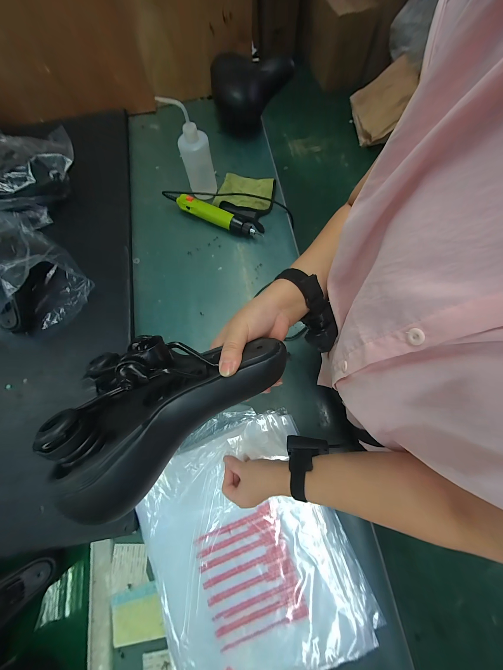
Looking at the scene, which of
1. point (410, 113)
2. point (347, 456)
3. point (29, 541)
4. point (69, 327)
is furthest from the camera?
point (69, 327)

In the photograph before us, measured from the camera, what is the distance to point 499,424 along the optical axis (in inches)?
5.12

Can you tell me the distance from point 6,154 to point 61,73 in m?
0.319

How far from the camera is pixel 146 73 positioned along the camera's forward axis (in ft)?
2.270

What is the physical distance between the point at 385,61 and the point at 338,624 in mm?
2537

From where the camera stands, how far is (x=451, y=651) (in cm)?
81.4

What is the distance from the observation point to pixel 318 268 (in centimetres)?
27.8

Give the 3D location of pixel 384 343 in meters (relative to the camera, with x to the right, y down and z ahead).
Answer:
(0.113, 0.007, 0.192)

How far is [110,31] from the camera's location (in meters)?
0.592

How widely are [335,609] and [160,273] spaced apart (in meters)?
0.764

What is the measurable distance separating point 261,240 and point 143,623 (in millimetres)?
823

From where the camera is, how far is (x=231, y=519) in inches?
16.96

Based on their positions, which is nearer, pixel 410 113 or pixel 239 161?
pixel 410 113

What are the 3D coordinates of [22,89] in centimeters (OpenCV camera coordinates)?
(-66.4, -71.1, 65.1)

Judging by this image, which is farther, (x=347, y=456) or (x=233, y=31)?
(x=233, y=31)

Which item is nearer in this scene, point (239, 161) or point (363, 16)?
point (239, 161)

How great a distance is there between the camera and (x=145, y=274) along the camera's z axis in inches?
23.33

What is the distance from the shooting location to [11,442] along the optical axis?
0.452m

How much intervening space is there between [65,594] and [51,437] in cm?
47.1

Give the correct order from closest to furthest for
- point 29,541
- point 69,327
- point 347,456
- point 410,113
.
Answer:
1. point 410,113
2. point 347,456
3. point 29,541
4. point 69,327

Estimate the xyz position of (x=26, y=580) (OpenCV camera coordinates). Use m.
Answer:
(-0.376, 0.410, 0.376)

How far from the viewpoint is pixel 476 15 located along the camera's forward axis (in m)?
0.115

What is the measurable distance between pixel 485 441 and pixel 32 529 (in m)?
0.661
